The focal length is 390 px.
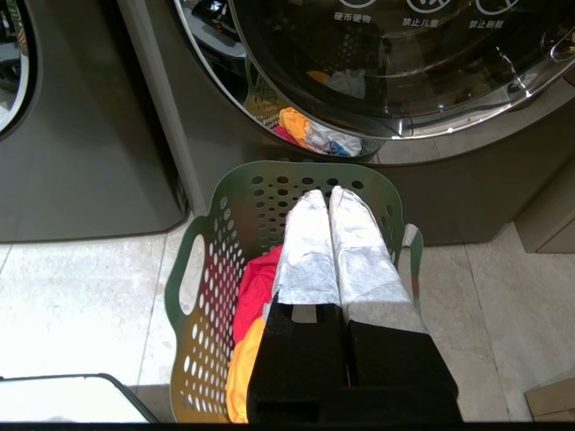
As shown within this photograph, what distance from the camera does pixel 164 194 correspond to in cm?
76.3

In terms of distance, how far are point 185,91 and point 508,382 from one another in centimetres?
74.0

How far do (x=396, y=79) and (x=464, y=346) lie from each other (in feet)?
1.75

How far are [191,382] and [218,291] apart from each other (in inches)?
5.20

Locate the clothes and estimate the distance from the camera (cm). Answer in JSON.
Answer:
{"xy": [255, 287], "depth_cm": 70.8}

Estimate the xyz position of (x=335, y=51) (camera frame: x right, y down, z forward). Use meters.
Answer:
(0.055, -0.189, 0.446)

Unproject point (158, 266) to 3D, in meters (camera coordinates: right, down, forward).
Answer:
(-0.272, 0.107, 0.822)

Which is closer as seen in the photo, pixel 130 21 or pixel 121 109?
pixel 130 21

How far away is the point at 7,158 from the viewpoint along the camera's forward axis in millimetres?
618

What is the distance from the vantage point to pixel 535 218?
2.644 ft

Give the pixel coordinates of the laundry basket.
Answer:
[198, 312]

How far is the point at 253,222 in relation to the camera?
0.68 meters

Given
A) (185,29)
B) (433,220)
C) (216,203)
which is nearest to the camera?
(185,29)

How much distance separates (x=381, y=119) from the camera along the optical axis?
1.700ft

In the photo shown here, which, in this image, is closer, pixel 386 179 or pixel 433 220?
pixel 386 179

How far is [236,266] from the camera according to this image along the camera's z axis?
69.6cm

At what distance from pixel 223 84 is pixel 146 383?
54.1 cm

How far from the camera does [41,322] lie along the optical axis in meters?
0.76

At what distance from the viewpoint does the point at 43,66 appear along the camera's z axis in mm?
491
